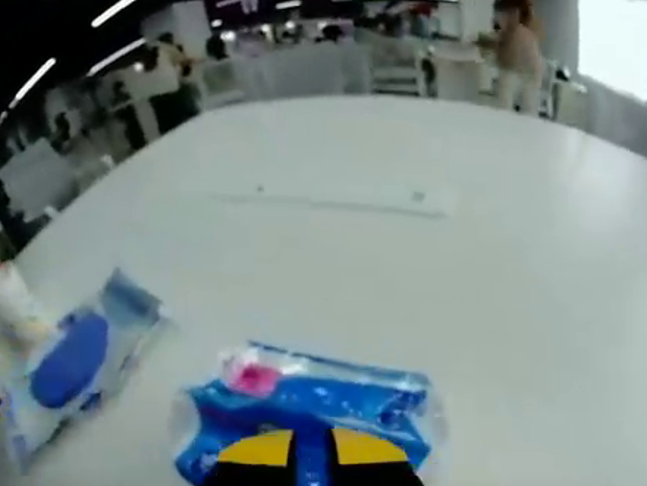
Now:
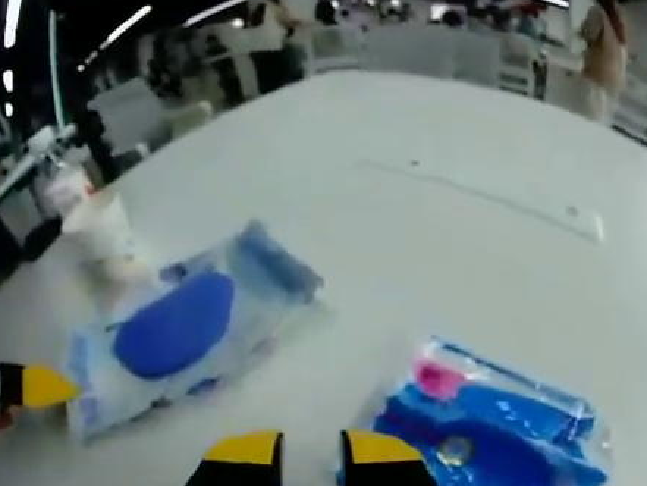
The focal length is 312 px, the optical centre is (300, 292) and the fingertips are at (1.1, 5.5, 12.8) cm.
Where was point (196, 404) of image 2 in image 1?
[89, 418]
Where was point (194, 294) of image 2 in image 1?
[80, 335]
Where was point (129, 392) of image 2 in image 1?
[44, 422]
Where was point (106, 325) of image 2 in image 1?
[23, 375]
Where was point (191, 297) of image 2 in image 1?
[78, 337]
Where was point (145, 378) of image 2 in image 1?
[53, 407]
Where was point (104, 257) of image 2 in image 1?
[13, 322]
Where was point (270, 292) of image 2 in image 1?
[130, 319]
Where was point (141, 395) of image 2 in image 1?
[51, 421]
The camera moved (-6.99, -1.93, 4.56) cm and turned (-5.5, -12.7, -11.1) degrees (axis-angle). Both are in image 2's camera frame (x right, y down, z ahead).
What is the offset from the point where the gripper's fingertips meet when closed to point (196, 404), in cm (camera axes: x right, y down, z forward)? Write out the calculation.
Match in image 1: (89, 418)
Lens distortion: too large to triangulate
Estimated depth ≈ 18.3 cm
Right of the camera ≈ -6.7 cm
Down from the camera ≈ 7.1 cm
Offset = (right, down, depth) - fingertips = (-6.7, 7.1, 18.3) - (1.1, 5.5, 12.8) = (-7.8, 1.6, 5.5) cm
Would the fingertips close on that exact spot? no
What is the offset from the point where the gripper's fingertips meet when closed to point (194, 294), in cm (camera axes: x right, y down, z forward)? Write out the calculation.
Match in image 1: (80, 335)
Lens distortion: too large to triangulate
Estimated depth ≈ 23.3 cm
Right of the camera ≈ -8.3 cm
Down from the camera ≈ 0.1 cm
Offset = (right, down, depth) - fingertips = (-8.3, 0.1, 23.3) - (1.1, 5.5, 12.8) = (-9.4, -5.4, 10.5) cm
Would the fingertips close on that exact spot? no
